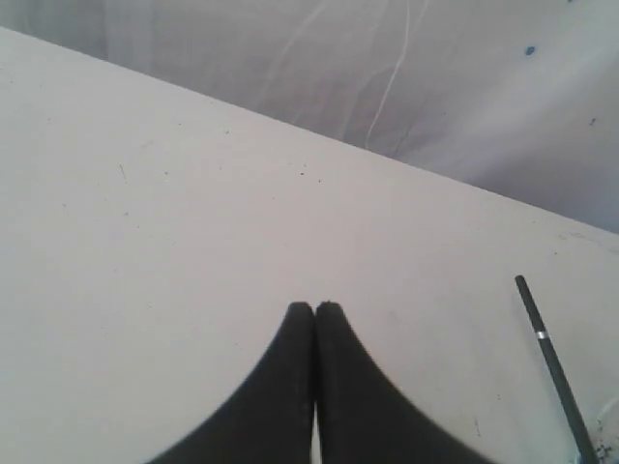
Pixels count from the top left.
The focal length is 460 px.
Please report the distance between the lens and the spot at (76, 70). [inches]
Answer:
16.3 in
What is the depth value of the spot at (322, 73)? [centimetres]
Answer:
55.5 cm
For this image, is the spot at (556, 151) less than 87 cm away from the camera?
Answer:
Yes
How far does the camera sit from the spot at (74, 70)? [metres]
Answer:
0.414 m
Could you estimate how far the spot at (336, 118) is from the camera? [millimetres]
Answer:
598 mm
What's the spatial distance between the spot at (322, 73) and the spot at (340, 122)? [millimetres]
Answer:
72 mm
